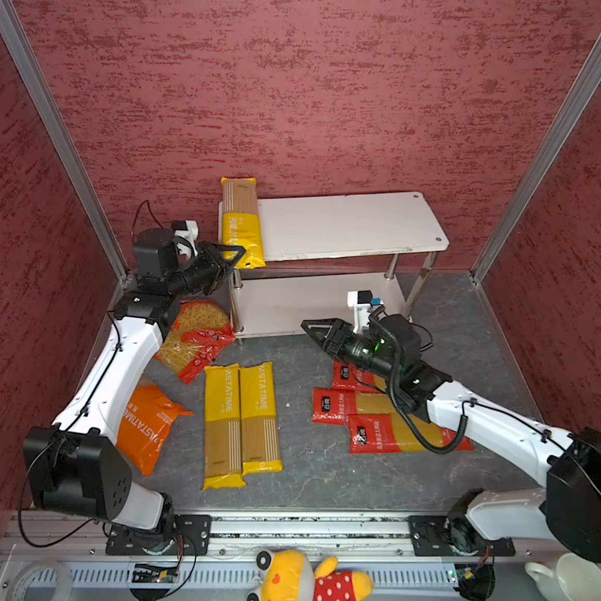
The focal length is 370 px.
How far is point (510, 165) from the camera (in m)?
0.98
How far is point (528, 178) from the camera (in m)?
0.98
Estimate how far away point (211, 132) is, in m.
0.90
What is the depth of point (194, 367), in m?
0.98
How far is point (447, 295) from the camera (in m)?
1.18
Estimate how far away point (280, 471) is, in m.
0.83
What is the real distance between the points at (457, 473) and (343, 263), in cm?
68.9
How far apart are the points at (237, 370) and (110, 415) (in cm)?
53.6
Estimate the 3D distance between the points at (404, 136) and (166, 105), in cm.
56.9
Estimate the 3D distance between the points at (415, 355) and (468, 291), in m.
0.70
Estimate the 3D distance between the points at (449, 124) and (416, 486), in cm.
84.1
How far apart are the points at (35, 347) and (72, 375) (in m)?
0.17
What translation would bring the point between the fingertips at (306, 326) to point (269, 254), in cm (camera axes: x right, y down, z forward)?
-7.8, -15.0, 1.5
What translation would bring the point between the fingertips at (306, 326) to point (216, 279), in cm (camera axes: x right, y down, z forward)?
-17.1, -9.1, -7.6
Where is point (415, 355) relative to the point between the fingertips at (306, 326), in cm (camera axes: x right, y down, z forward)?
17.0, 3.8, -15.3
